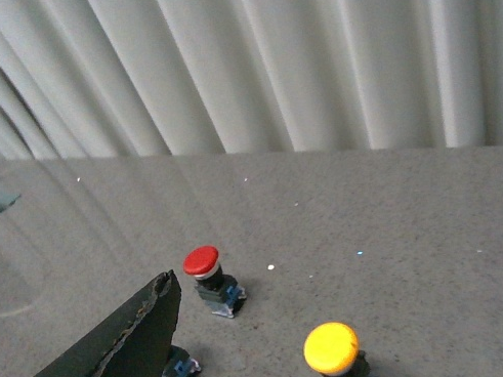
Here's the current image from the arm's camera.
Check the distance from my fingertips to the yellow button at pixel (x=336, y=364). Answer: Around 19.3 centimetres to the yellow button at pixel (x=336, y=364).
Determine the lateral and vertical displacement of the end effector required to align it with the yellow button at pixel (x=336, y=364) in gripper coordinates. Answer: The sideways and vertical offset from the gripper's axis to the yellow button at pixel (x=336, y=364) is 1.7 centimetres right and 16.4 centimetres down.
